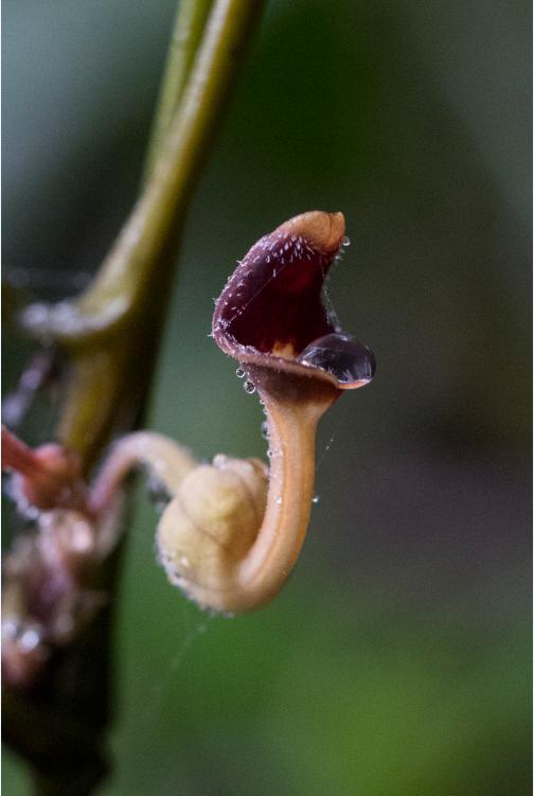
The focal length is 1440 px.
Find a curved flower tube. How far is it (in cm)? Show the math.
Location: (291, 405)
Opposite edges: (221, 608), (317, 211)
Apparent size = √((317 − 221)² + (608 − 211)²) = 408 px
Actual size ≈ 2.1 cm
Distance from the camera = focal length × actual size ÷ apparent size = 1440 × 2.1 ÷ 408 = 7.4 cm
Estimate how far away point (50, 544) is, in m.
0.091
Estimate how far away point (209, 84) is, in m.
0.086
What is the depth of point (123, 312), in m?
0.093
